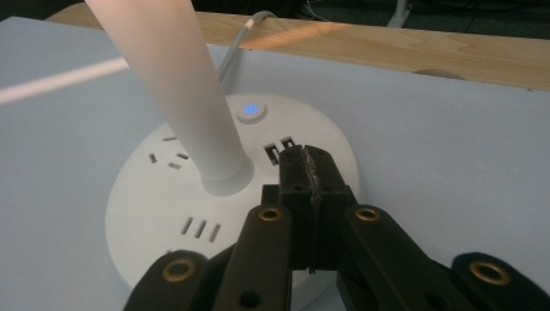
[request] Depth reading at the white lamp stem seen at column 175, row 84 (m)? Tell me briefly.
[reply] The camera is 0.080 m from the white lamp stem seen at column 175, row 84.
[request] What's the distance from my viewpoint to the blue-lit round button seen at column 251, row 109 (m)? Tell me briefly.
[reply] I'd say 0.152 m.
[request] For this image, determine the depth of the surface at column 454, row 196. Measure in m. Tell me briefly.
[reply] It's 0.139 m away.
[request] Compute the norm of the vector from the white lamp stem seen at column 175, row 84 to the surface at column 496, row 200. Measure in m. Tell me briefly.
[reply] It comes to 0.152 m.
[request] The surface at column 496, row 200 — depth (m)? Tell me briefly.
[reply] Close to 0.135 m.
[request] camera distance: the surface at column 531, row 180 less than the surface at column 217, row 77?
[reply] nope
